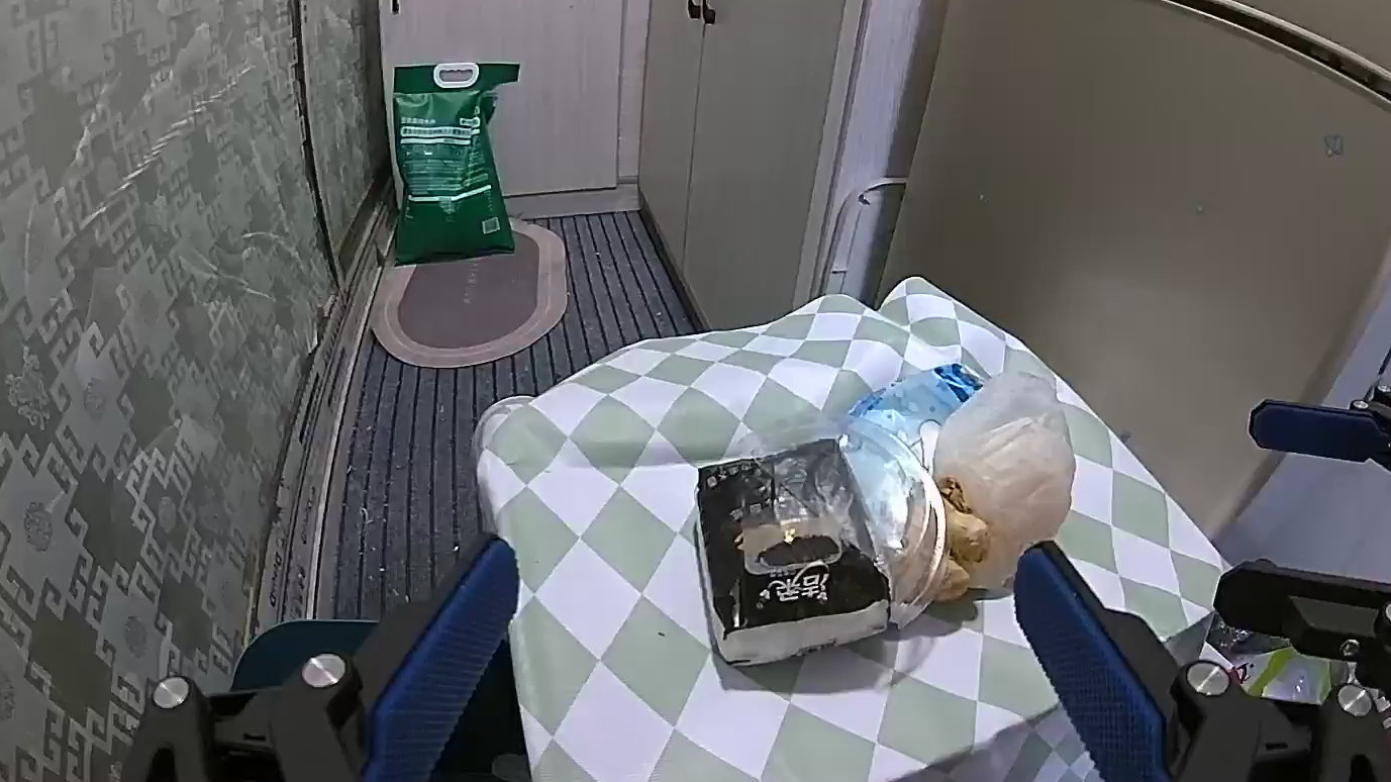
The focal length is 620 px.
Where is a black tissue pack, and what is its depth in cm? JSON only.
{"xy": [793, 558], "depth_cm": 17.7}
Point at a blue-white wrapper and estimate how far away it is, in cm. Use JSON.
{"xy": [914, 396], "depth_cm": 25.3}
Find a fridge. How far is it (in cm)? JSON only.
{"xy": [1172, 103], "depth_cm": 27.9}
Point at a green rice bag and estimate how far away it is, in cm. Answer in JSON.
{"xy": [452, 164], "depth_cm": 111.8}
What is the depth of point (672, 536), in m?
0.219
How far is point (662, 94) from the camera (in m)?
1.134
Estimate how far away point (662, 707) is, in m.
0.164
